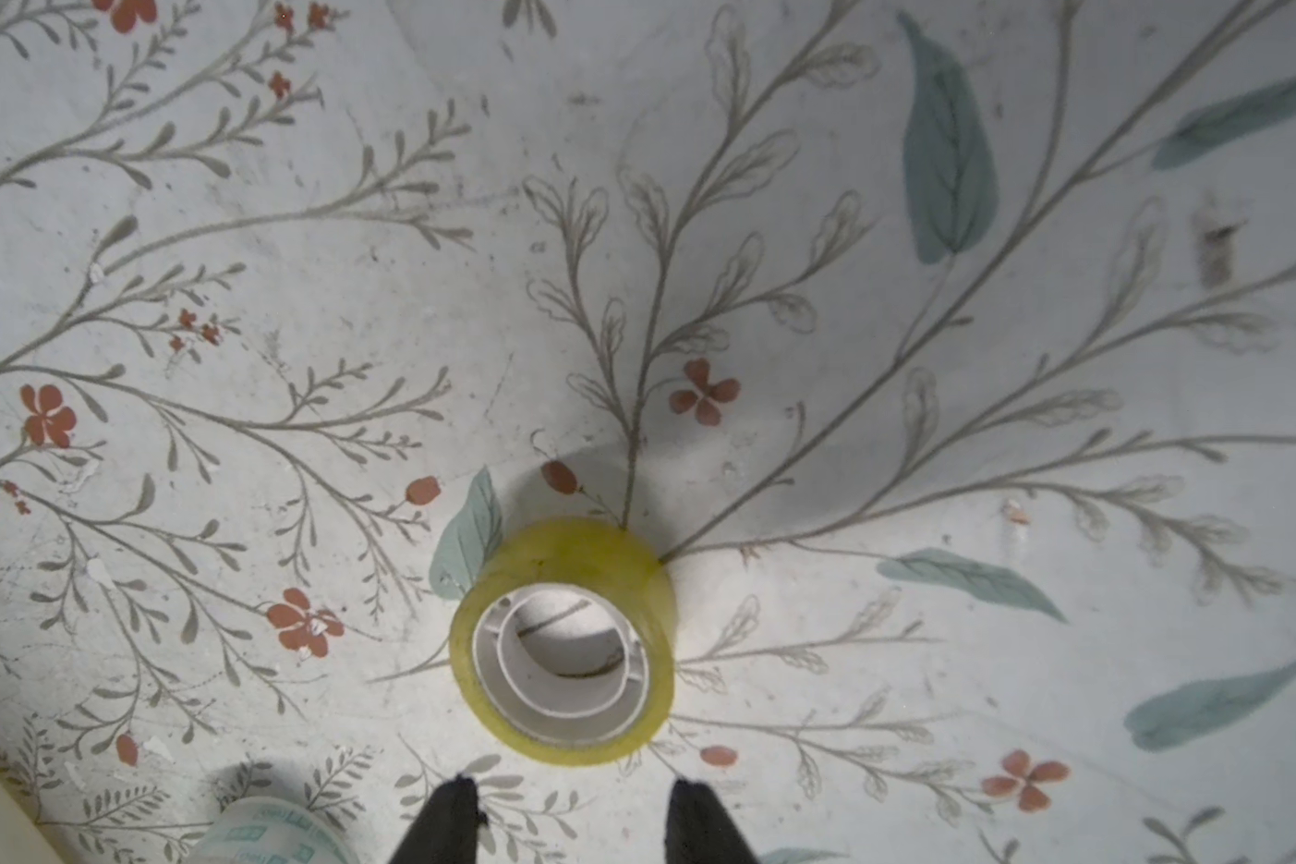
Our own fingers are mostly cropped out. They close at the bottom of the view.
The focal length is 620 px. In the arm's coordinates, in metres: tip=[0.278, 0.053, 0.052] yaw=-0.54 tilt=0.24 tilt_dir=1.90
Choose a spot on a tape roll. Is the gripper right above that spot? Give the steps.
Tape roll: at (564, 624)
Where the gripper would land: (614, 674)
Offset right in the image ≈ -0.013 m
Offset up in the image ≈ 0.002 m
Image right, in the arm's axes = (cos(yaw), sin(yaw)) = (cos(-0.54), sin(-0.54)) = (0.858, -0.514)
Image up, in the arm's axes = (-sin(yaw), cos(yaw)) = (0.514, 0.858)
Move = offset right × image right + offset up × image up = -0.013 × (0.858, -0.514) + 0.002 × (0.514, 0.858) = (-0.010, 0.008) m
Goal = tip + move = (0.278, 0.053) + (-0.010, 0.008) = (0.268, 0.061) m
Distance to move = √((-0.010)² + 0.008²) = 0.013 m
Lined up (within 0.02 m)? 0.013 < 0.02, so yes
